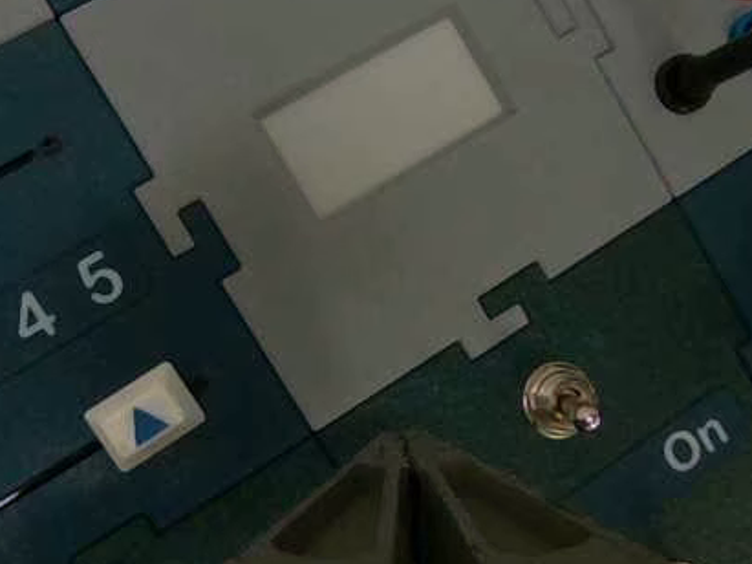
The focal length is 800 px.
Q1. With 12 o'clock as straight ahead, which is closer to the direction of the bottom slider for a viewer in front of the camera looking back at it: 9 o'clock or 3 o'clock?
1. 9 o'clock
2. 3 o'clock
A1. 2

Q2. After rotating this photo by 180 degrees, is the toggle switch to the right or left of the bottom slider?
1. left
2. right
A2. 1

Q3. Pushing the toggle switch from its right side in the image, would it travel toward the edge or the middle of the photo?
1. the middle
2. the edge
A3. 1

